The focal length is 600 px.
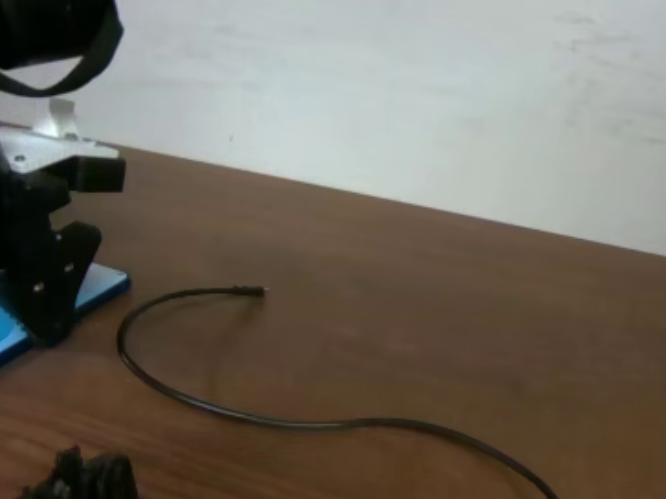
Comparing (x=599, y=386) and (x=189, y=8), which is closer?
(x=599, y=386)

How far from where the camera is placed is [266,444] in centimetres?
33.1

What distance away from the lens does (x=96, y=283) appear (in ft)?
1.487

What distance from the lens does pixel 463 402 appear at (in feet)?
1.193

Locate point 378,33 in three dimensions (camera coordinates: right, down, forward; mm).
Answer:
(46, -208, 580)

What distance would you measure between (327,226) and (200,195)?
13.7 centimetres

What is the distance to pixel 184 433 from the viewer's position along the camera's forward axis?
337 mm

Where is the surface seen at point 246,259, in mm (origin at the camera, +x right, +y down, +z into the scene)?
(-70, 9, 516)

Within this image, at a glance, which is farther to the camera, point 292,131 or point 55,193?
point 292,131

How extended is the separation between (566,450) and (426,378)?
0.098 meters

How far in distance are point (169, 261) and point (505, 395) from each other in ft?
0.946

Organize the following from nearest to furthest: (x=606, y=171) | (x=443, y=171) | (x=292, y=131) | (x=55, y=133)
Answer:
(x=55, y=133) < (x=606, y=171) < (x=443, y=171) < (x=292, y=131)

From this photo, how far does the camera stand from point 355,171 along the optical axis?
0.651 m

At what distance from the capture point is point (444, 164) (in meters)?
0.610

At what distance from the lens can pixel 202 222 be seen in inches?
22.53

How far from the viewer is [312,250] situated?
21.08 inches

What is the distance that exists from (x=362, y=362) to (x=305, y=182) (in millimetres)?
321

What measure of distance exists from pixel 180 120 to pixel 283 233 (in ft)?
0.733

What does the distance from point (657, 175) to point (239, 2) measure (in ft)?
1.460

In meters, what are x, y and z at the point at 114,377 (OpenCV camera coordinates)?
(-0.129, 0.077, 0.379)

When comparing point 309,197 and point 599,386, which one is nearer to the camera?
point 599,386

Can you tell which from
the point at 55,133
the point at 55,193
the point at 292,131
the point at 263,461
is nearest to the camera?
the point at 263,461

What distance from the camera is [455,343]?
1.379ft
